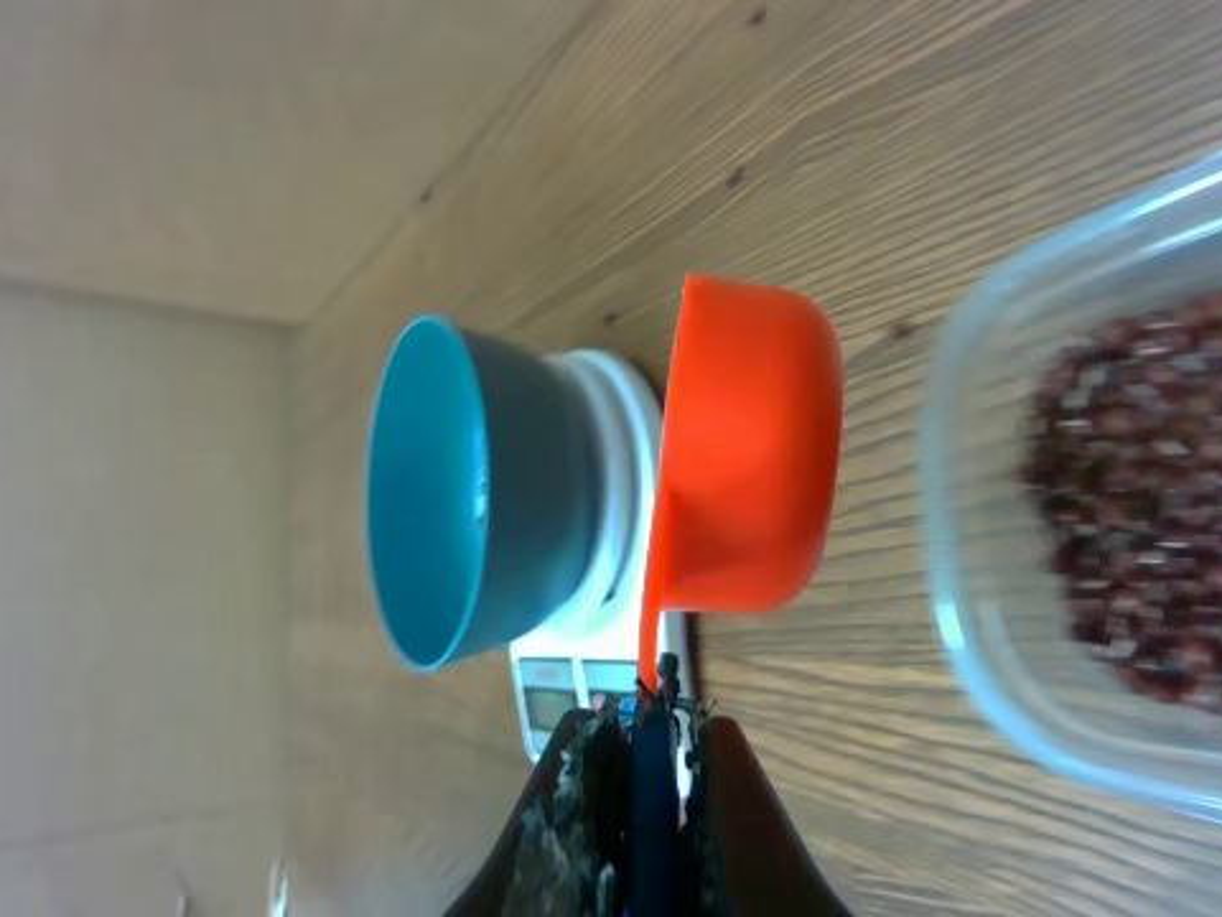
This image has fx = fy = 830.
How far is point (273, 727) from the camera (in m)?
1.034
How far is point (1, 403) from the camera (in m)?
0.886
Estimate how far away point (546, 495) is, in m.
0.347
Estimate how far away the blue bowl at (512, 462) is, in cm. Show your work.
True size ≈ 13.5 cm
Opposite edges: (482, 337), (482, 650)
Size in pixels = 650 - 337 = 313 px
Depth = focal length · true size / size in pixels = 830 · 13.5 / 313 = 35.8 cm
